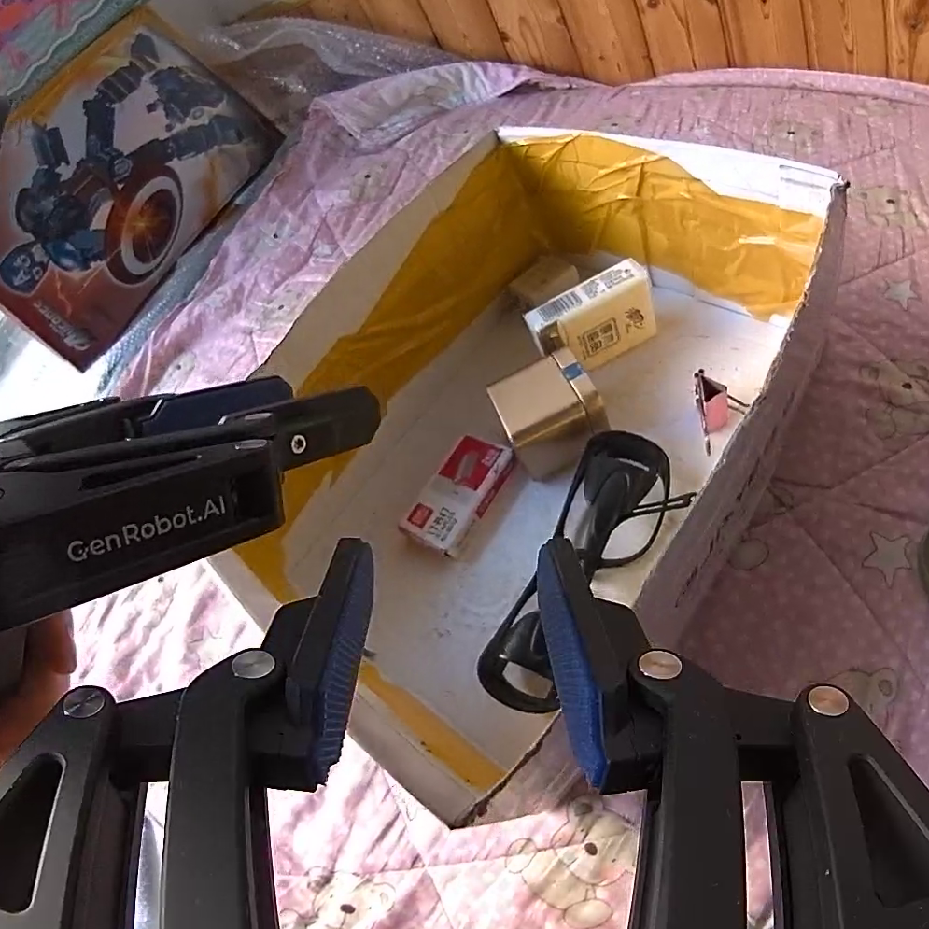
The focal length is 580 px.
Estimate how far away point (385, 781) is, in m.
0.25
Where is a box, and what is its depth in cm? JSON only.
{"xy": [116, 163], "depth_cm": 62.4}
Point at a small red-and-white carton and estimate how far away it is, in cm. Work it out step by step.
Pixel: (457, 497)
Endpoints: (423, 545), (493, 443)
Apparent span = sqrt((493 - 423)**2 + (545 - 443)**2) = 124 px
Real span ~ 7.0 cm
Depth = focal length * real span / apparent span = 580 * 7.0 / 124 = 32.7 cm
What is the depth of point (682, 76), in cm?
52.8
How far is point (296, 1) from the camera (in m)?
0.67
